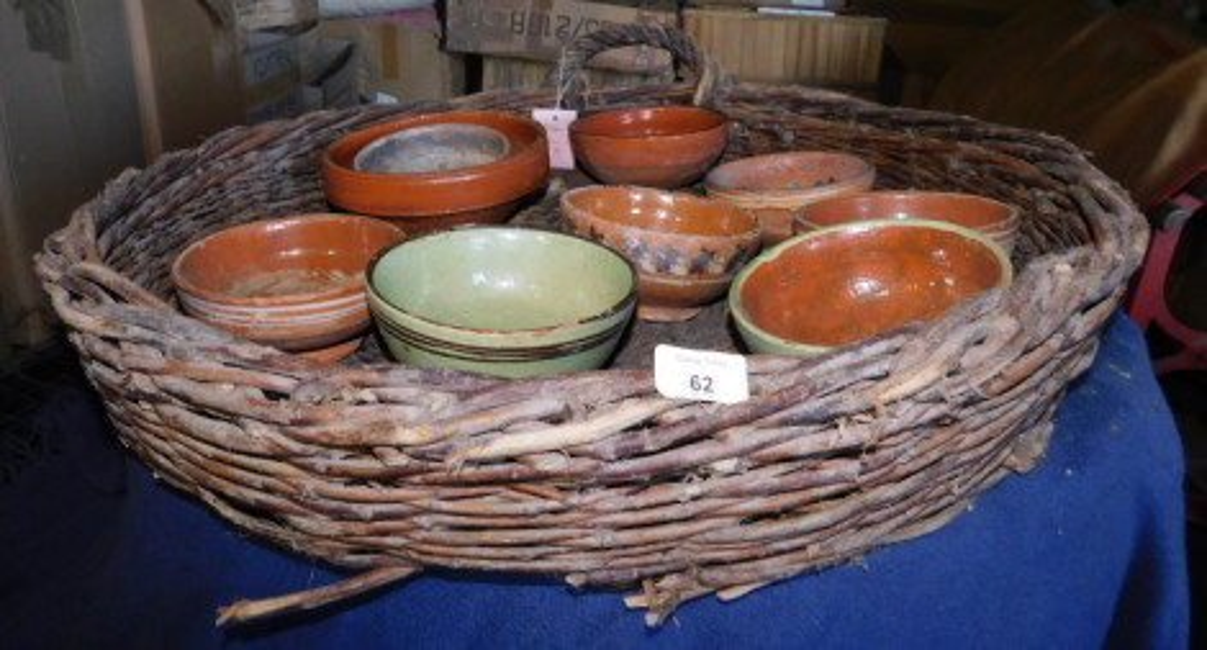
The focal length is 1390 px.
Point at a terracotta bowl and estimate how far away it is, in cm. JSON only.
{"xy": [859, 283], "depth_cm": 102.6}
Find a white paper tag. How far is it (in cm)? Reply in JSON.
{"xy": [699, 373], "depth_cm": 72.1}
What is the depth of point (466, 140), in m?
1.19
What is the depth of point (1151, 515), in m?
0.93
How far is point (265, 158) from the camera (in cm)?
115.2
